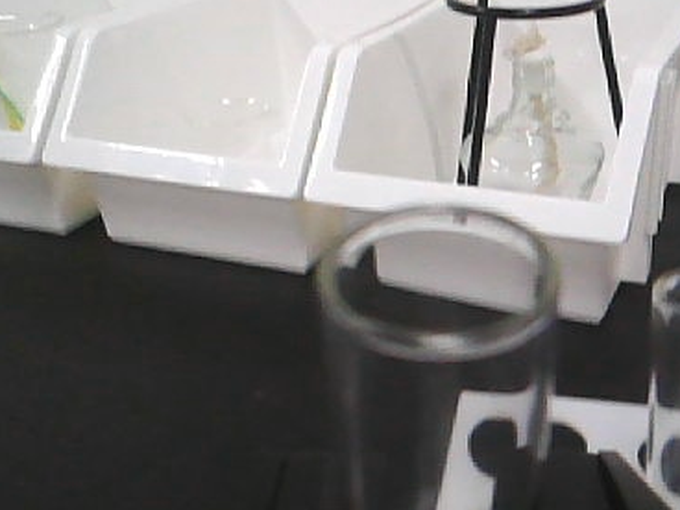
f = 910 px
**Question:** Find the depth of the spot at (649, 291).
**Answer:** 441 mm.

**Question:** Which is nearer in depth, the spot at (213, 119) or the spot at (486, 132)?
**Answer:** The spot at (486, 132).

**Question:** Can you tell how much farther the camera is from the spot at (15, 12) than from the spot at (76, 165)?
**Answer:** 169 mm.

**Question:** distance from camera to the spot at (50, 200)?
**Answer:** 547 mm.

**Question:** From the camera, how far is the spot at (403, 507)?
**Answer:** 87 mm.

